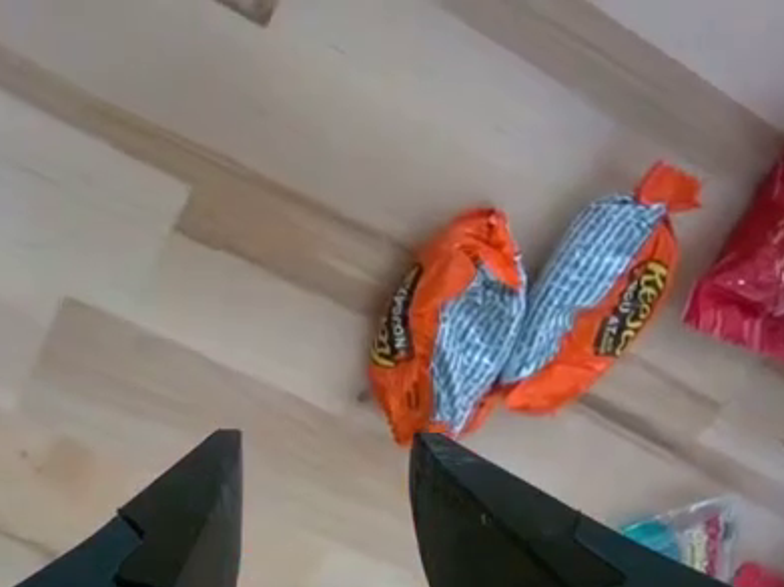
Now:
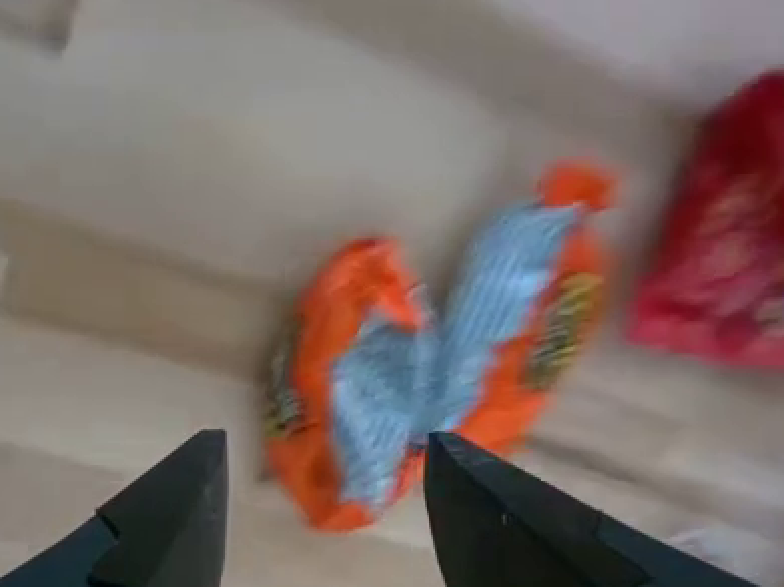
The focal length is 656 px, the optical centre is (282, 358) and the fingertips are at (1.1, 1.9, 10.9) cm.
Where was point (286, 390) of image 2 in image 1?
[398, 325]
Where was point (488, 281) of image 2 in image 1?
[577, 257]
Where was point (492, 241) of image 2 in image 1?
[586, 224]
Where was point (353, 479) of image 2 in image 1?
[443, 406]
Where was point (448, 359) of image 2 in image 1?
[533, 318]
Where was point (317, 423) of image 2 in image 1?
[420, 356]
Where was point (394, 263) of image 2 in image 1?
[502, 232]
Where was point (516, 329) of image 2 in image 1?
[593, 301]
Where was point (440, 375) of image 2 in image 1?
[526, 330]
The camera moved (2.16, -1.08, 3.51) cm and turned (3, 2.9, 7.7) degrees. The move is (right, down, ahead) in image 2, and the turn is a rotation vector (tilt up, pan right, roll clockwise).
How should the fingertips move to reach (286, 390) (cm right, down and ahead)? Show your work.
Match in image 1: (398, 325)
Lens distortion: small
Corrected for the turn = (398, 325) rotated by (-3, -2.9, -7.7) degrees = (361, 347)
Shift in x = 361 - 286 = 75 px
Pixels from centre = 361 - 282 = 79 px
Depth = (focal length · move right - pixels from centre · move ahead) / shift = (656 · 2.16 - 79 · 3.51) / 75 = (1416.96 - 277.29) / 75 = 1139.67 / 75 = 15.2 cm
Right of the camera = (x - centre x) · depth / focal length = (286 - 282) · 15.2 / 656 = 0.1 cm
Down from the camera = (y - centre y) · depth / focal length = (390 - 358) · 15.2 / 656 = 0.7 cm
Offset = (right, down, depth) - fingertips = (0.1, 0.7, 15.2) - (1.1, 1.9, 10.9) = (-1.0, -1.2, 4.3) cm
Would closing now pinch that exact spot? no
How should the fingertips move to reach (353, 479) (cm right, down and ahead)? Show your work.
Match in image 1: (443, 406)
Lens distortion: small
Corrected for the turn = (443, 406) rotated by (-3, -2.9, -7.7) degrees = (416, 420)
Shift in x = 416 - 353 = 63 px
Pixels from centre = 416 - 282 = 134 px
Depth = (focal length · move right - pixels from centre · move ahead) / shift = (656 · 2.16 - 134 · 3.51) / 63 = (1416.96 - 470.34) / 63 = 946.62 / 63 = 15.0 cm
Right of the camera = (x - centre x) · depth / focal length = (353 - 282) · 15.0 / 656 = 1.6 cm
Down from the camera = (y - centre y) · depth / focal length = (479 - 358) · 15.0 / 656 = 2.8 cm
Offset = (right, down, depth) - fingertips = (1.6, 2.8, 15.0) - (1.1, 1.9, 10.9) = (0.5, 0.9, 4.1) cm
Would closing now pinch that exact spot? no
